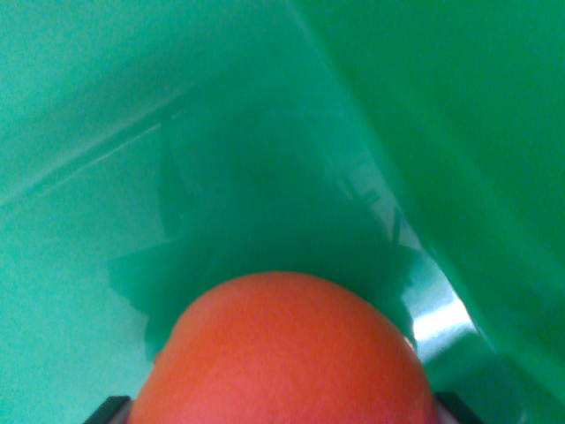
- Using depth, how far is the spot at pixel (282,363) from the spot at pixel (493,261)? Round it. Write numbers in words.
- Eight centimetres
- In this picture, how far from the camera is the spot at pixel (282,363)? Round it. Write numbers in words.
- Eleven centimetres
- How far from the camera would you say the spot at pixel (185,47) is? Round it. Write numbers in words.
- Fifteen centimetres
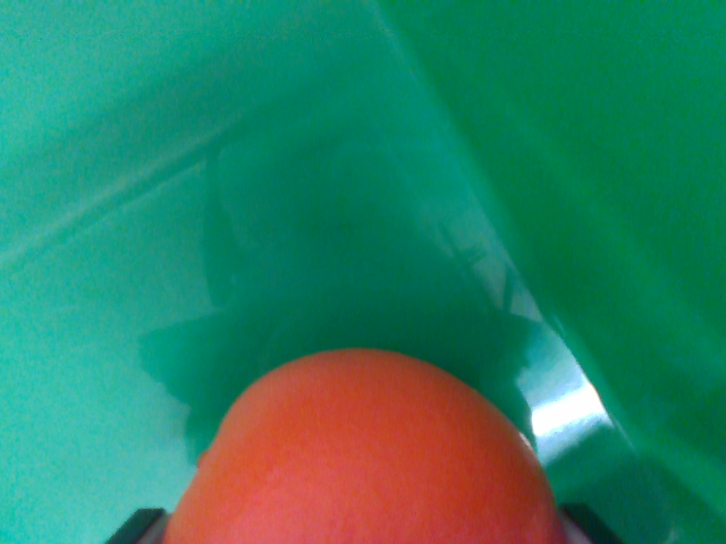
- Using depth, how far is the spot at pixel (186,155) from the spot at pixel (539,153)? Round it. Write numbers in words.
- Eight centimetres
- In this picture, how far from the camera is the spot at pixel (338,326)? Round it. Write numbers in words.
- Sixteen centimetres
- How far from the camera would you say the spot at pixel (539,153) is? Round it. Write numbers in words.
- Fifteen centimetres
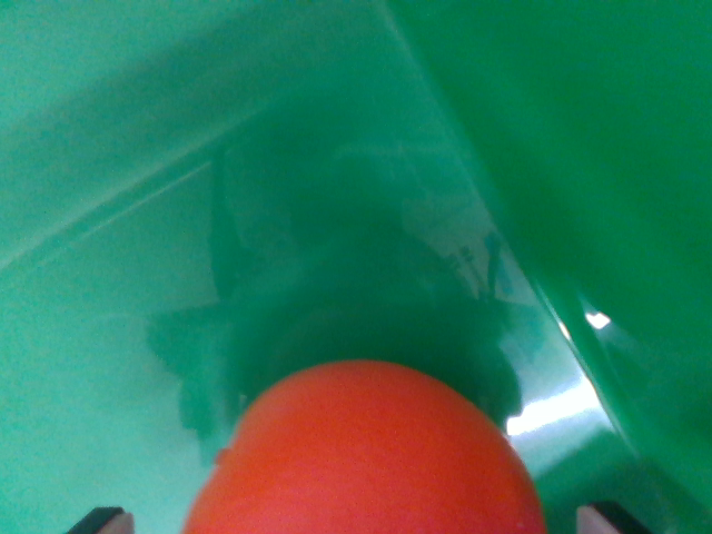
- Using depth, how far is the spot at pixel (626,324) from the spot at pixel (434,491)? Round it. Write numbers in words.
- Six centimetres
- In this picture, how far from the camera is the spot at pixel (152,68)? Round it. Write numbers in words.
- Sixteen centimetres
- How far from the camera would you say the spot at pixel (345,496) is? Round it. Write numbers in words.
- Eleven centimetres
